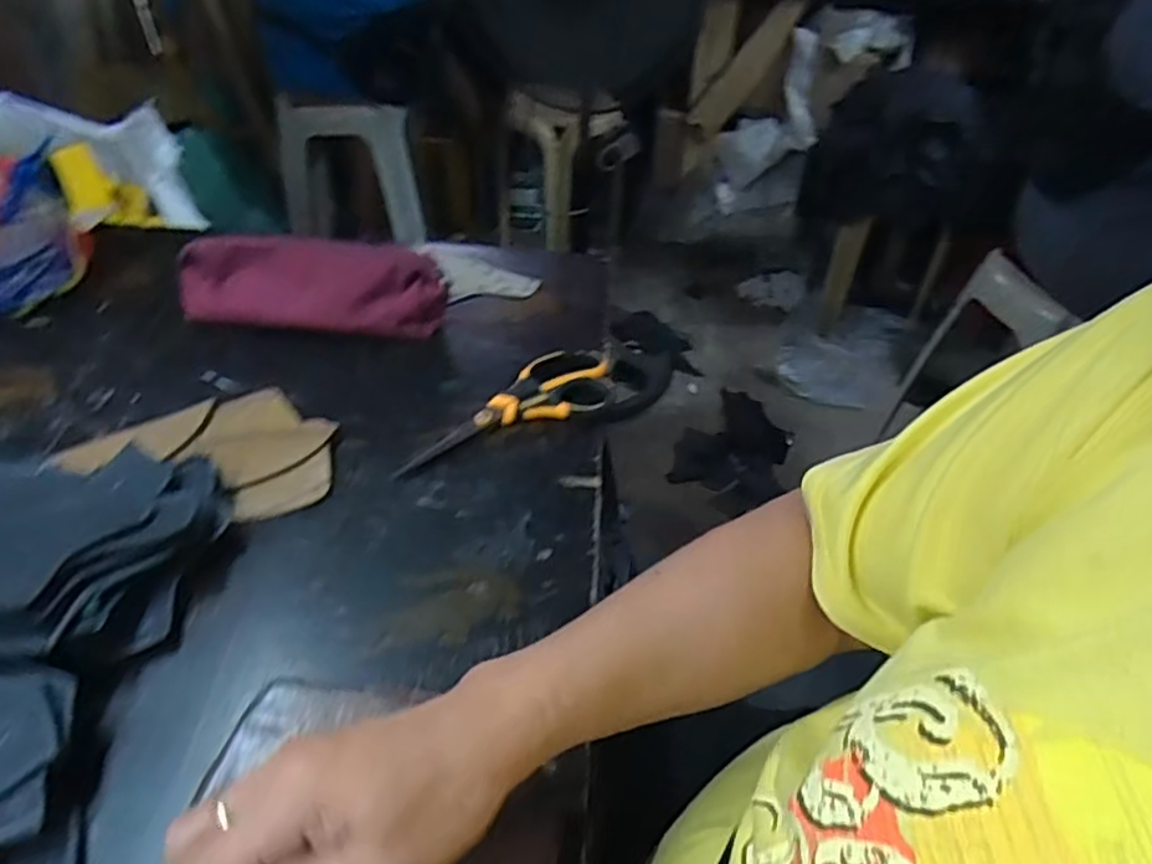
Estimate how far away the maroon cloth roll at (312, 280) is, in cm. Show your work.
Opposite edges: (179, 274), (447, 295)
Real size ≈ 23.6 cm
Apparent size = √((447 - 179)² + (295 - 274)²) = 269 px
Focal length ≈ 720 px
Distance from the camera = focal length · real size / apparent size = 720 · 23.6 / 269 = 63.2 cm
